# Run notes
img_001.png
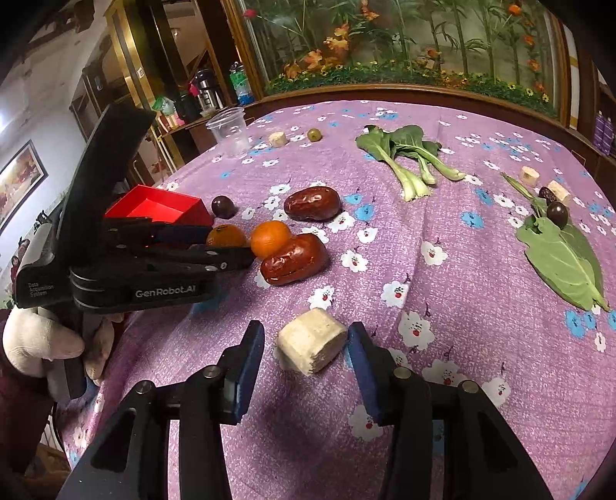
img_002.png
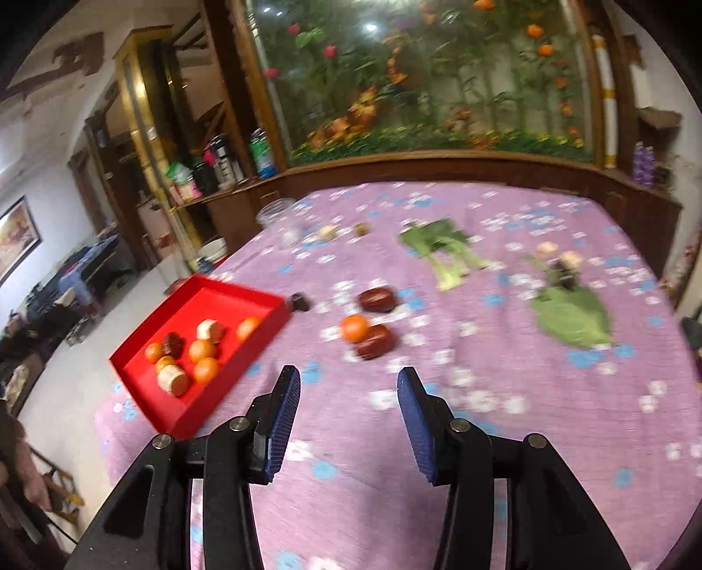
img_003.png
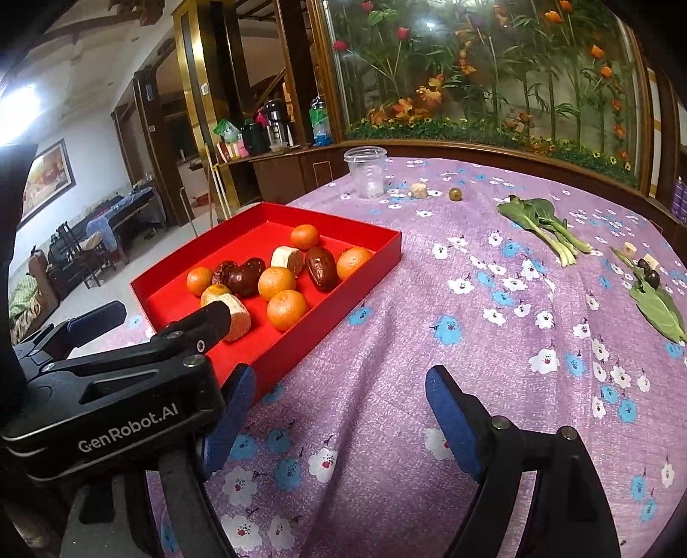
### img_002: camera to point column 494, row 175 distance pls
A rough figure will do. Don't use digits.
One hundred five centimetres

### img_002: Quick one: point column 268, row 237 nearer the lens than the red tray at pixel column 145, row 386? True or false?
False

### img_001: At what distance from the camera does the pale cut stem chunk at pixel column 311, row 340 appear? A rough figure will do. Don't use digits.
Ten centimetres

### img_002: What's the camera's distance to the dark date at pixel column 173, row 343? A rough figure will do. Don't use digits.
Thirty-three centimetres

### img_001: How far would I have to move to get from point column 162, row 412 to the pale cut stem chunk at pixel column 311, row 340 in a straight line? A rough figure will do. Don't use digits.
Seven centimetres

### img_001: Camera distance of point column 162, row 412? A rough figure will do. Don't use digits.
Six centimetres

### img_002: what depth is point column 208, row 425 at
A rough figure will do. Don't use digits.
Twenty-four centimetres

